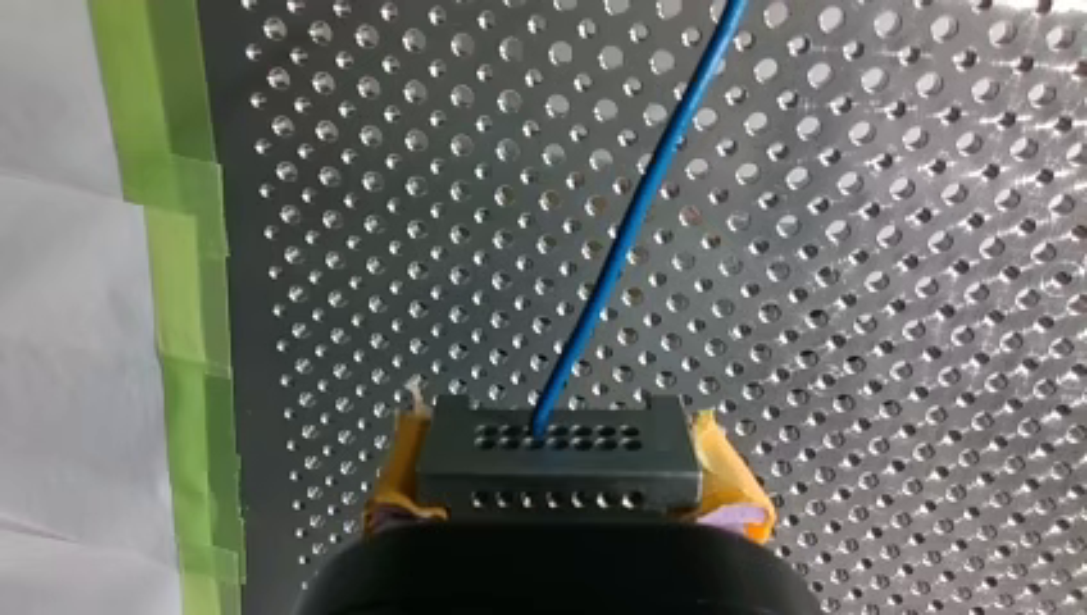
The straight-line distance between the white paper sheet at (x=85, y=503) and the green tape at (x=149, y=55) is 28.3 centimeters.
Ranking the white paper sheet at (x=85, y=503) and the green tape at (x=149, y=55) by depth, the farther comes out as the white paper sheet.
